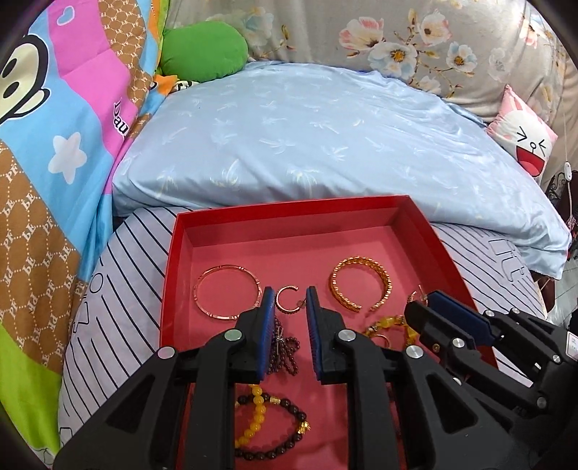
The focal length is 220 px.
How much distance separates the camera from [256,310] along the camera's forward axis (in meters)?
0.098

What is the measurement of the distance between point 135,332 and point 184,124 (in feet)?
1.079

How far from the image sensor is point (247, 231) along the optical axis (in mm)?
213

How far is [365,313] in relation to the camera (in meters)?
0.180

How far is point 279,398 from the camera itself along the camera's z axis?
5.12 inches

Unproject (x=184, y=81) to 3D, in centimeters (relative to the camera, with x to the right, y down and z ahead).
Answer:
(-32.8, -48.5, 51.9)

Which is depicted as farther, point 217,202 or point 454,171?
point 454,171

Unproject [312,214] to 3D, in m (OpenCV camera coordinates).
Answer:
(0.022, -0.019, 0.212)

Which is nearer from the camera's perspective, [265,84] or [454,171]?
[454,171]

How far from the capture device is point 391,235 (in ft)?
0.787

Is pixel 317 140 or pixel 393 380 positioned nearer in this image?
pixel 393 380

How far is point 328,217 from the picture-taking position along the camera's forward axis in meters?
0.219

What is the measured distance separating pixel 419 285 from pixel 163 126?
0.457 meters

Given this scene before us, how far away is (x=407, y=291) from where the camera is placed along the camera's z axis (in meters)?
0.195

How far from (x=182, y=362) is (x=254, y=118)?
1.210ft

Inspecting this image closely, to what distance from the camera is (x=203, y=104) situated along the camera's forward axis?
0.393 m

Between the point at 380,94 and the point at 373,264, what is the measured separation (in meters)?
0.638

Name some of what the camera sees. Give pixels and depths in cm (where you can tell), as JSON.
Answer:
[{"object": "thin rose-gold bangle", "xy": [226, 293]}, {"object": "gold hoop earring", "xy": [285, 299]}, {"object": "yellow-and-dark bead bracelet", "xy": [269, 426]}, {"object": "colourful quilt", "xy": [54, 144]}, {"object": "red tray", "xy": [173, 253], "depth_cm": 16.1}, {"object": "light-blue pillow", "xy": [307, 137], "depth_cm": 30.4}]
